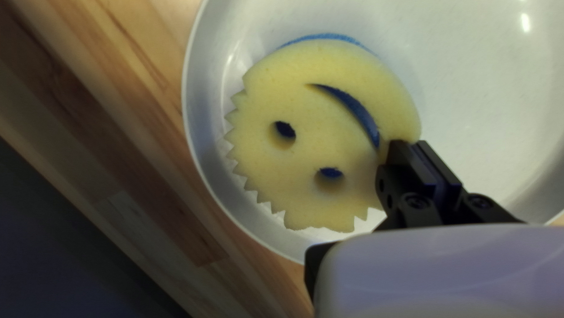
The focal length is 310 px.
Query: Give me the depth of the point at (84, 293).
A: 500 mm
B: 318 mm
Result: B
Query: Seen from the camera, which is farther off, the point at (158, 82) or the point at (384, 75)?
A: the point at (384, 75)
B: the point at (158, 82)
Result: B
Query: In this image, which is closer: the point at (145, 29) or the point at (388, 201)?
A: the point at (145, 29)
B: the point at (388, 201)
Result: B
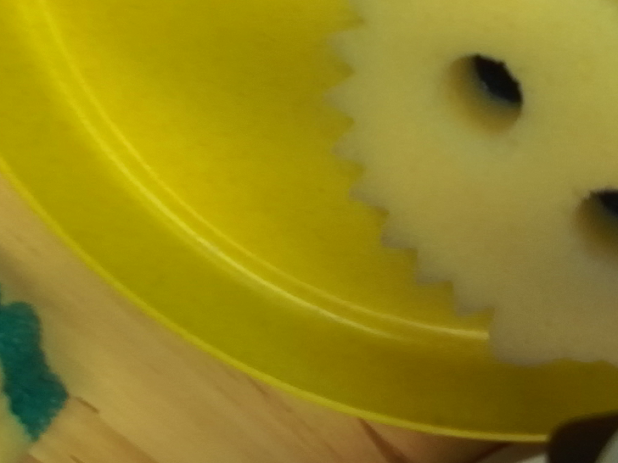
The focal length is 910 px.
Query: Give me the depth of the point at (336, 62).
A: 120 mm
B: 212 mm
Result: B
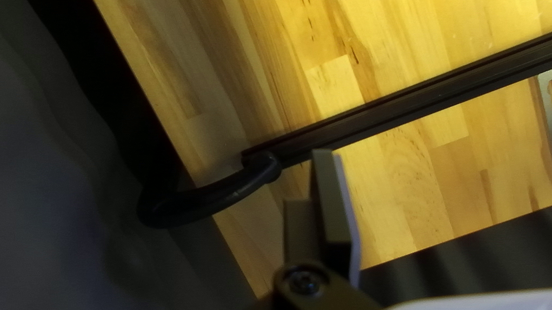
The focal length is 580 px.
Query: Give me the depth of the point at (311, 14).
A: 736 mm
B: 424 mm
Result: B
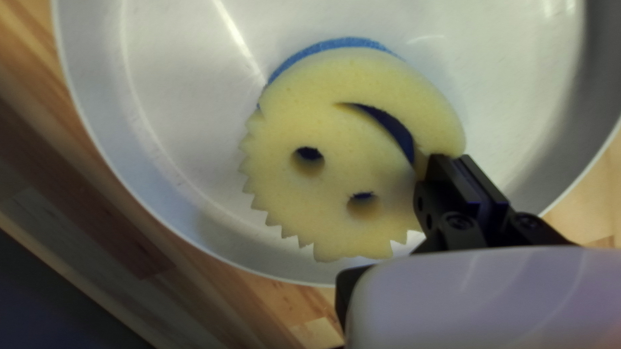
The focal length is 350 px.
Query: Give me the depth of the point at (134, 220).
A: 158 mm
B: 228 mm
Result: B
